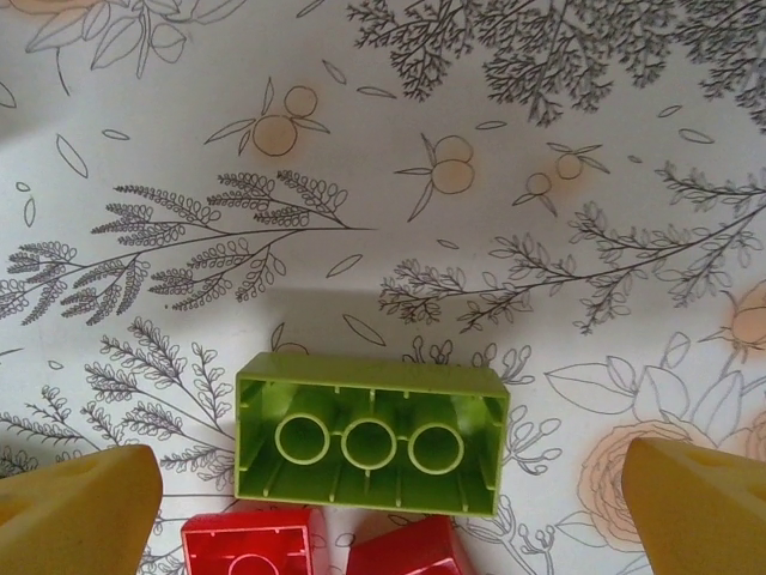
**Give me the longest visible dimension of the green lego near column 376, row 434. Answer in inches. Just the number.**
2.5

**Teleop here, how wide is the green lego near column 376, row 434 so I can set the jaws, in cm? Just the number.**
3.6

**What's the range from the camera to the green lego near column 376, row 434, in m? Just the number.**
0.120

